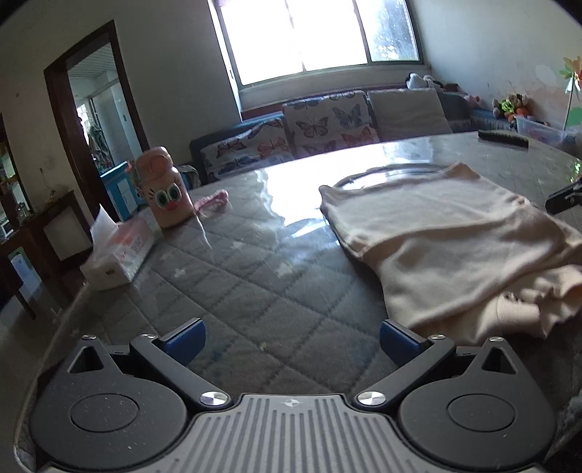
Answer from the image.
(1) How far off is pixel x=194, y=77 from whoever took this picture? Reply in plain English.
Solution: Seen from the camera, pixel x=194, y=77 lies at a depth of 164.1cm.
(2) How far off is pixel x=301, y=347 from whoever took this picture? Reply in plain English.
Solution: Seen from the camera, pixel x=301, y=347 lies at a depth of 20.5cm.
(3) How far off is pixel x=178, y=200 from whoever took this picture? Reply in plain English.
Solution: Seen from the camera, pixel x=178, y=200 lies at a depth of 47.0cm.
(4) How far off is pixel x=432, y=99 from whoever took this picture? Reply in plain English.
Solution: Seen from the camera, pixel x=432, y=99 lies at a depth of 167.2cm.
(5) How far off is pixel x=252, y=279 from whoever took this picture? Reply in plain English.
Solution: Seen from the camera, pixel x=252, y=279 lies at a depth of 29.3cm.
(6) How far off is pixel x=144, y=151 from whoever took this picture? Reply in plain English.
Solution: Seen from the camera, pixel x=144, y=151 lies at a depth of 187.9cm.
